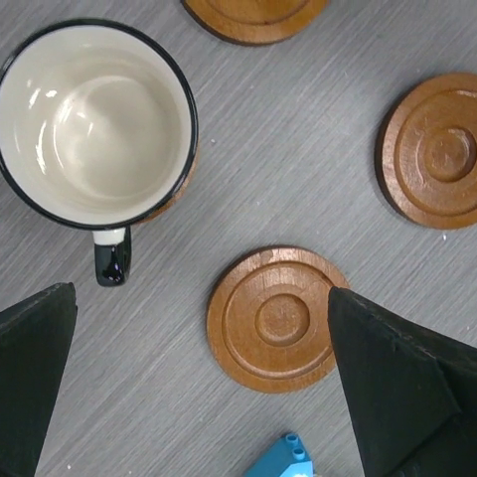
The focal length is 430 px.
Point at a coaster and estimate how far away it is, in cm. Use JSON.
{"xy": [267, 308], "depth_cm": 30.9}
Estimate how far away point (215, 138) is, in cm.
29.2
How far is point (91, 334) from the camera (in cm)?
30.5
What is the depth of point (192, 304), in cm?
30.9
